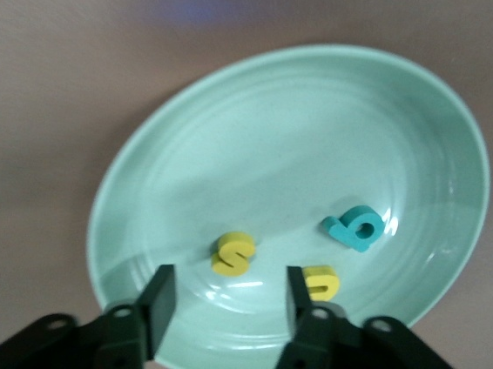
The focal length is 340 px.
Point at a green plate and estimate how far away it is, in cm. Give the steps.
Pixel: (296, 136)
Endpoints: (89, 265), (483, 144)
Size in pixels = sqrt((483 - 89)^2 + (265 - 144)^2) = 412 px
Physical size: about 18.7 cm
Depth = focal length * physical size / size in pixels = 340 * 18.7 / 412 = 15.4 cm
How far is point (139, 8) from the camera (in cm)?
13.3
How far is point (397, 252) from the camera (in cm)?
20.6
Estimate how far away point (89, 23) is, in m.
0.131
